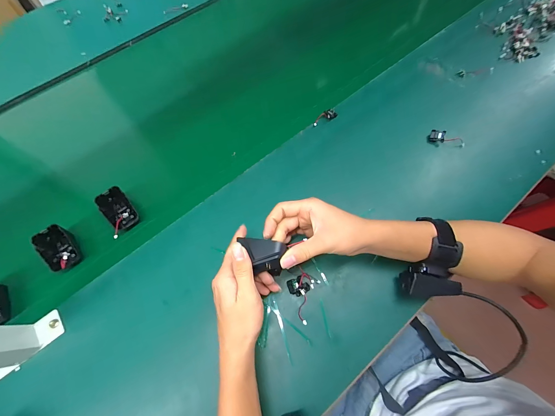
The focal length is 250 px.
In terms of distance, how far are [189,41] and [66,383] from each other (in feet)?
2.66

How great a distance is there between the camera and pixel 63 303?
391 millimetres

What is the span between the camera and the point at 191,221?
41.5cm

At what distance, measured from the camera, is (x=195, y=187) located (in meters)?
0.92

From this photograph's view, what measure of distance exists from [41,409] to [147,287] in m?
0.20

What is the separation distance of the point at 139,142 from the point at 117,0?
0.39m

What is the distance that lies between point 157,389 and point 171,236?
0.21 metres

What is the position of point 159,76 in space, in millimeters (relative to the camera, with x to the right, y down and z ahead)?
(-350, -391, 734)

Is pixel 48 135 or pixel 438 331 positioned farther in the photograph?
pixel 48 135

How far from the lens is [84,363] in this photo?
357mm

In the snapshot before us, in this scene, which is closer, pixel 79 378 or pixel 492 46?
pixel 79 378

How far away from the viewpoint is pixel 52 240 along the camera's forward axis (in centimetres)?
41.7

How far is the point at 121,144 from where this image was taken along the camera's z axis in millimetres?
769

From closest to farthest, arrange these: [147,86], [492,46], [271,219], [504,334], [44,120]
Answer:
[271,219] → [504,334] → [492,46] → [44,120] → [147,86]

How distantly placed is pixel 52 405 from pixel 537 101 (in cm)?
108.9

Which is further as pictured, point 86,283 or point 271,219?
point 86,283

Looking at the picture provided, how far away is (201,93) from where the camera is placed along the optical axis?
2.610ft

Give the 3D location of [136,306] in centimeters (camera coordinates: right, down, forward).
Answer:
(-21.9, 15.4, 38.5)

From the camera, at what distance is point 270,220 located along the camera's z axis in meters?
0.31

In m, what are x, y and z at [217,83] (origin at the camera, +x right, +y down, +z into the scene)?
(-0.193, -0.398, 0.789)

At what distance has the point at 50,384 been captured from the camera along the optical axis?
0.35m

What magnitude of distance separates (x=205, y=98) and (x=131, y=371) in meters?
0.75

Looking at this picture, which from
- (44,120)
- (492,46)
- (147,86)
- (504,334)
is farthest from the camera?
(147,86)
